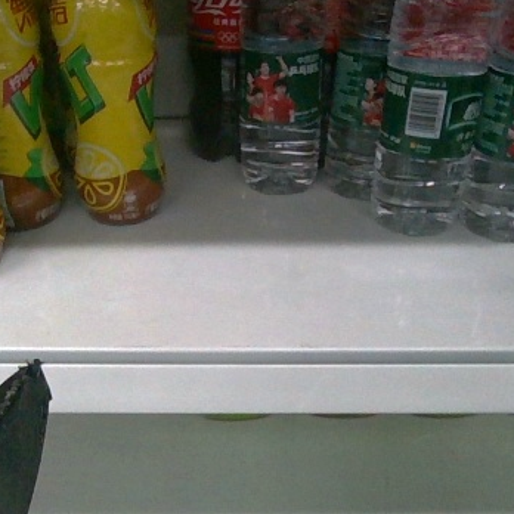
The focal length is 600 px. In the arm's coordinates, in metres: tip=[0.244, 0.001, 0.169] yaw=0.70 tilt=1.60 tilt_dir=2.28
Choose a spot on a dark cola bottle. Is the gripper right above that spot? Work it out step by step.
Dark cola bottle: pixel (216, 50)
Spot straight below the gripper: below the picture
Offset right in the picture ~ -0.024 m
Offset up in the picture ~ 0.428 m
Picture right, in the arm's axes = (cos(yaw), sin(yaw)) = (cos(0.70), sin(0.70)) = (0.765, 0.644)
Picture up, in the arm's axes = (-sin(yaw), cos(yaw)) = (-0.644, 0.765)
Move = offset right * picture right + offset up * picture up = -0.024 * (0.765, 0.644) + 0.428 * (-0.644, 0.765) = (-0.294, 0.312) m
Target = tip + move = (0.244, 0.001) + (-0.294, 0.312) = (-0.050, 0.313) m
Distance to move = sqrt((-0.294)**2 + 0.312**2) = 0.429 m
Lined up (within 0.02 m)? 0.429 >= 0.02, so no
